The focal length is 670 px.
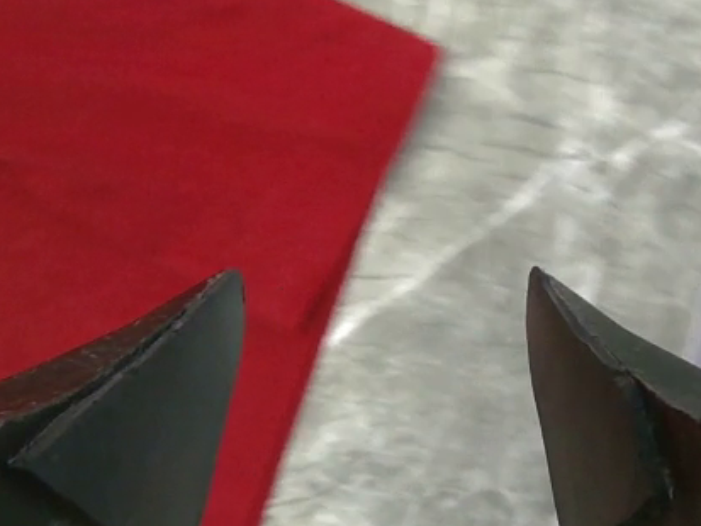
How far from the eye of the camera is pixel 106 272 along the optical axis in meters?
0.25

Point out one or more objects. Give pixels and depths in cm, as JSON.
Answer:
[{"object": "marble table", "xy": [579, 56], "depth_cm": 27.6}]

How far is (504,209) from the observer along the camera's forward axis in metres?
0.28

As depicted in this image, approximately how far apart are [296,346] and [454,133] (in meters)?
0.11

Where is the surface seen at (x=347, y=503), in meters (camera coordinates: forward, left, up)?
(0.272, 0.001, -0.094)

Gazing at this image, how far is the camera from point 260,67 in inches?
9.74

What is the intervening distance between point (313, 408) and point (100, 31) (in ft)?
0.52

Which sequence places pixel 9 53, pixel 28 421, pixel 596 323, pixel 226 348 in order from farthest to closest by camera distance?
pixel 9 53 → pixel 226 348 → pixel 596 323 → pixel 28 421

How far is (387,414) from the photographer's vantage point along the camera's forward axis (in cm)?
27.3

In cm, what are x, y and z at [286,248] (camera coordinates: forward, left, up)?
(25.6, 2.4, 0.6)

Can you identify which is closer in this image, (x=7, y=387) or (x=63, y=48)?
(x=7, y=387)

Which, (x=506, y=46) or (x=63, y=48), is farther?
(x=506, y=46)

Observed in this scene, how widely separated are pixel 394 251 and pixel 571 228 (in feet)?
0.26

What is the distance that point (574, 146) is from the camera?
27.9 centimetres

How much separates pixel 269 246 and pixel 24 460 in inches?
7.31

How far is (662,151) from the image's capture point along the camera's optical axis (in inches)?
11.29

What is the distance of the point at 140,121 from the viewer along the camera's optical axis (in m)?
0.24

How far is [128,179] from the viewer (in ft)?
0.80
